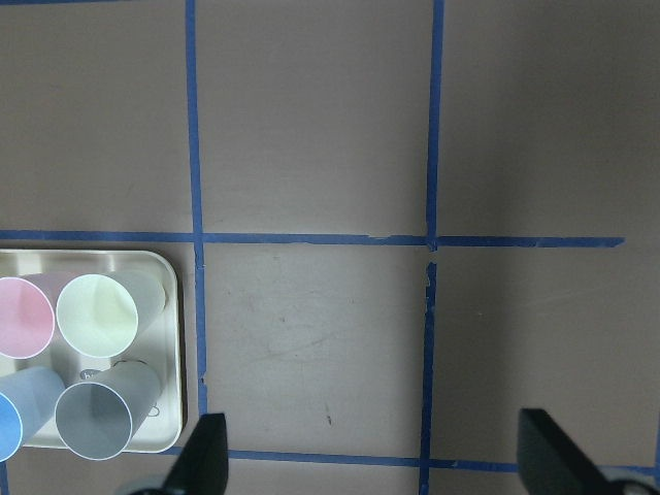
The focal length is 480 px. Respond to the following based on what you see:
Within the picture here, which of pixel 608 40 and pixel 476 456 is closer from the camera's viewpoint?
pixel 608 40

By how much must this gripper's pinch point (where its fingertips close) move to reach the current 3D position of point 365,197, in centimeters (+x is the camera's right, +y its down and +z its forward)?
(2.0, -11.0, 31.9)

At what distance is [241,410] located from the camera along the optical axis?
52.1cm

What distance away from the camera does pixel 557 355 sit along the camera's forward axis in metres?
0.49

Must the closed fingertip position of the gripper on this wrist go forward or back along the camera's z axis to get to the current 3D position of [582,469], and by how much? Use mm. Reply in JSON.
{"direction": "back", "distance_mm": 49}

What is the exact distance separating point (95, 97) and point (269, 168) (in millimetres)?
193

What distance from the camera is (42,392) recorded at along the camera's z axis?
48.9 cm

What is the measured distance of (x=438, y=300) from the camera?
19.21 inches

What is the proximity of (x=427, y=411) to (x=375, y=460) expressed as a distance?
0.08 meters

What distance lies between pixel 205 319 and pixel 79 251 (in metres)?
0.15

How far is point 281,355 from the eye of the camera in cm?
50.9

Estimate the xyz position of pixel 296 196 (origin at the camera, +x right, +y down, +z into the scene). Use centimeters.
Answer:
(-3.7, -5.4, 48.5)

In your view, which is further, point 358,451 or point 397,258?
point 358,451

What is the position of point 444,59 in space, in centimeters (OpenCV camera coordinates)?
(10.7, -18.1, 45.6)

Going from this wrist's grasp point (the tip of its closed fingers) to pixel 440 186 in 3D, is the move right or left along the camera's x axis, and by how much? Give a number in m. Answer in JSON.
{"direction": "right", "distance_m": 0.094}

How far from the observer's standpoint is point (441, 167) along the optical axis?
47.0cm

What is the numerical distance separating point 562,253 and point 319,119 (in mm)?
274

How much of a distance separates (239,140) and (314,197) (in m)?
0.09

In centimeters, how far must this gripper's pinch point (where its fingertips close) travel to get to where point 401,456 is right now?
39.5

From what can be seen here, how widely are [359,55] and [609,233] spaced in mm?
299

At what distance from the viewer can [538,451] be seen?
13.0 centimetres

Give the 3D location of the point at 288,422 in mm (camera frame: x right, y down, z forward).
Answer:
(-48, 187, 518)

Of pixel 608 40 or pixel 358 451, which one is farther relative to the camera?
pixel 358 451

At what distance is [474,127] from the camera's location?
0.46 meters

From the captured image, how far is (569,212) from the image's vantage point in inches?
18.37
